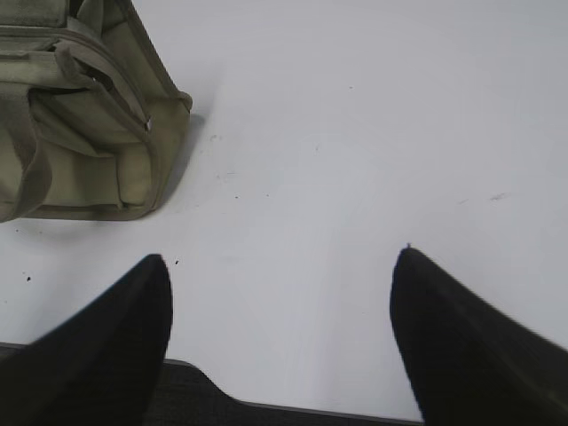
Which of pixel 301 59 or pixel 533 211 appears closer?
pixel 533 211

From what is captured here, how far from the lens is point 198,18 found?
0.603 m

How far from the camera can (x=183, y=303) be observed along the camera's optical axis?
1.211 ft

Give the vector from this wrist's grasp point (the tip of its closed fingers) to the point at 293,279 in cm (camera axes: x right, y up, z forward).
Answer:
(0.7, -4.4, 24.5)

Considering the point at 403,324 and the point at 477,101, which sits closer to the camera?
the point at 403,324

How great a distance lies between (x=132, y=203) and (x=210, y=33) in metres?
0.278

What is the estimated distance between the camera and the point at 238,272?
37.7 centimetres

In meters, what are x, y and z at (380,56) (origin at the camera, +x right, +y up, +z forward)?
(0.109, 0.163, 0.507)

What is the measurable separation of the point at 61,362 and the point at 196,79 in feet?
1.637

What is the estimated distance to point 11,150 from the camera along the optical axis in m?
0.341

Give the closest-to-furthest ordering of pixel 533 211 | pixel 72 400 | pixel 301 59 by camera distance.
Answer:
pixel 72 400
pixel 533 211
pixel 301 59

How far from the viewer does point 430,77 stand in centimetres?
47.4

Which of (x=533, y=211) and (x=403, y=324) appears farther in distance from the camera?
(x=533, y=211)

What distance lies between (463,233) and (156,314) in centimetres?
31.6

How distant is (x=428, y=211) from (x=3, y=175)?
0.356 m

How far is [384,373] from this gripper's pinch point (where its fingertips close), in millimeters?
231

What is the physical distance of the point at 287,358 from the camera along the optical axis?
330 mm

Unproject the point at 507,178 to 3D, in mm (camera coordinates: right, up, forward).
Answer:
(197, 16, 390)

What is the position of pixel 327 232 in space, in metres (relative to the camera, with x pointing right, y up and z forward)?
(0.037, -0.032, 0.385)

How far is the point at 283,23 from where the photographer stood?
570mm

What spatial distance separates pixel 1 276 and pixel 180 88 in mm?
275

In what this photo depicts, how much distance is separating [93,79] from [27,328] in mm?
224

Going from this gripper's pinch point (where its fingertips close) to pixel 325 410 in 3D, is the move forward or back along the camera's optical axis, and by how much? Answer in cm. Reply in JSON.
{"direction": "forward", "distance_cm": 18.6}

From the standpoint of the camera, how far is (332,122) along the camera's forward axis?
1.511 feet

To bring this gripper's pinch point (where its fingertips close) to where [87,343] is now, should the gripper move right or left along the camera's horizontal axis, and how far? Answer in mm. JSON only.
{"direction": "left", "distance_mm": 34}

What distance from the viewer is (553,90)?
43.8cm

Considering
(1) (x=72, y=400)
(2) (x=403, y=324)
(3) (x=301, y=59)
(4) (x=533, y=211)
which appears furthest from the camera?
(3) (x=301, y=59)
